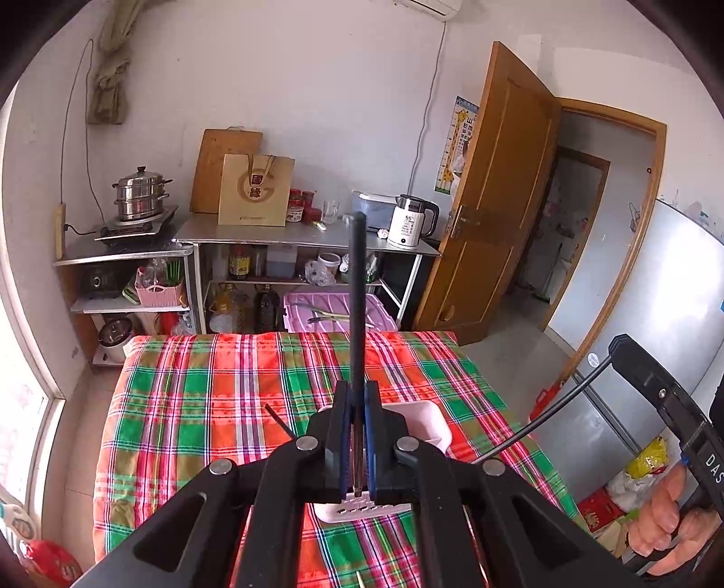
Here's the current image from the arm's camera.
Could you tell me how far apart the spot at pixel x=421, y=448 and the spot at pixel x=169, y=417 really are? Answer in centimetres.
About 44.4 centimetres.
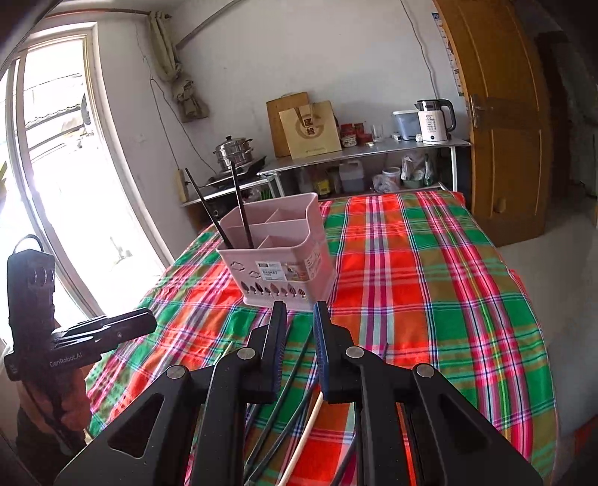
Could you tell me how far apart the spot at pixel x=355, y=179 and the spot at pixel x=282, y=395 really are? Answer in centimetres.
About 144.7 centimetres.
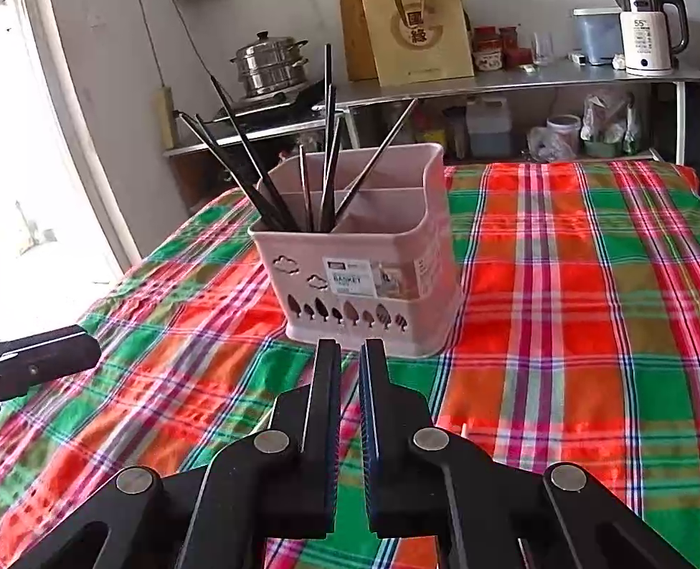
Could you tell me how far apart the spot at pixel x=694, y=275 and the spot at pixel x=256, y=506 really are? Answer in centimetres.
About 41.6 centimetres.
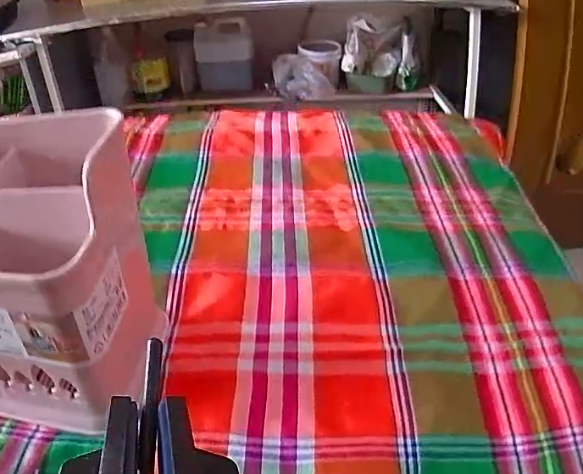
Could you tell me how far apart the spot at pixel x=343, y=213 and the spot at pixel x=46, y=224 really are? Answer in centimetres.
About 24.4 centimetres.
